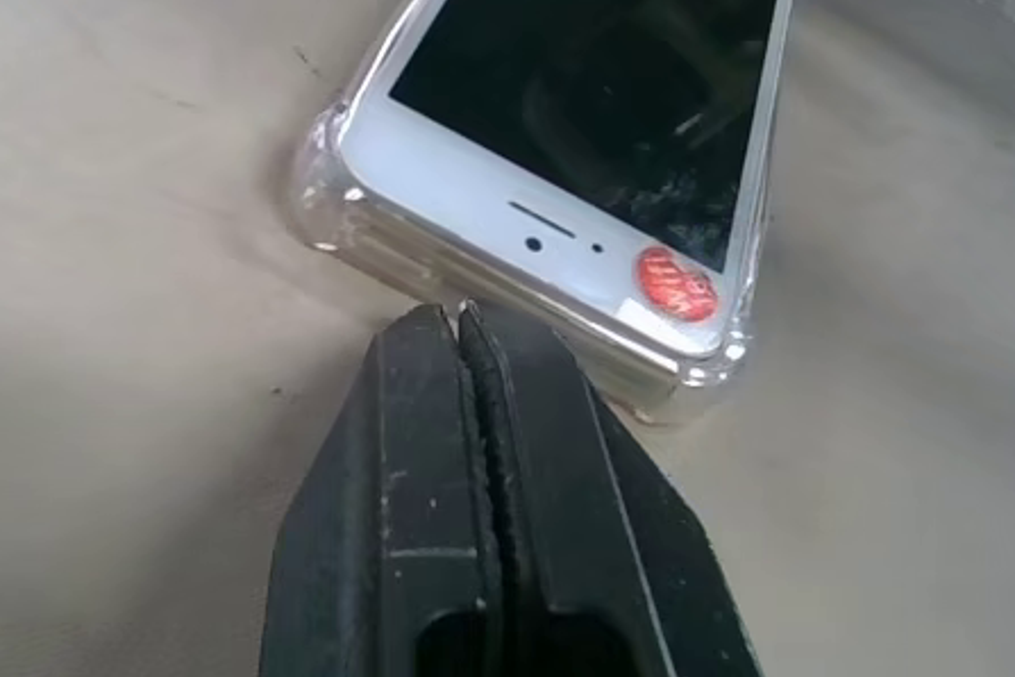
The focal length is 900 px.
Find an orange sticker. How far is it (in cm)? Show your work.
Pixel: (677, 289)
Endpoints: (637, 262), (713, 311)
Apparent size = √((713 - 637)² + (311 - 262)²) = 90 px
Actual size ≈ 1.1 cm
Distance = focal length · actual size / apparent size = 900 · 1.1 / 90 = 11.0 cm
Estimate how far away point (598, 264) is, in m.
0.111
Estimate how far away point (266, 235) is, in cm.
10.8
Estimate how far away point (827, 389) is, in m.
0.124
